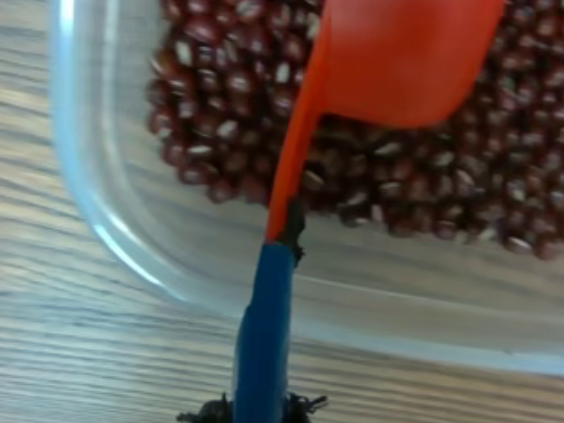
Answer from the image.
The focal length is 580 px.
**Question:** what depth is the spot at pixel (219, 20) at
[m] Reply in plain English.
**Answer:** The estimated depth of the spot at pixel (219, 20) from the camera is 0.129 meters.

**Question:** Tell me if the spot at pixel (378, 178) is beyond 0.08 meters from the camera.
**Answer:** yes

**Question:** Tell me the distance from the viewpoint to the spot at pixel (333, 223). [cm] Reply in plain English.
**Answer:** The distance from the camera to the spot at pixel (333, 223) is 19.3 centimeters.

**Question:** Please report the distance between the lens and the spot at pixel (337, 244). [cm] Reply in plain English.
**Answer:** Looking through the camera, the spot at pixel (337, 244) is about 19.6 centimeters away.

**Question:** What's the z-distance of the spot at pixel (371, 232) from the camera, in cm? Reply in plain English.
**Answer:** The range from the camera to the spot at pixel (371, 232) is 19.4 centimeters.

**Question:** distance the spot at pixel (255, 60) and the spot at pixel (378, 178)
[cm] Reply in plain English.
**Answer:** The estimated distance from the spot at pixel (378, 178) to the spot at pixel (255, 60) is 4.3 centimeters.

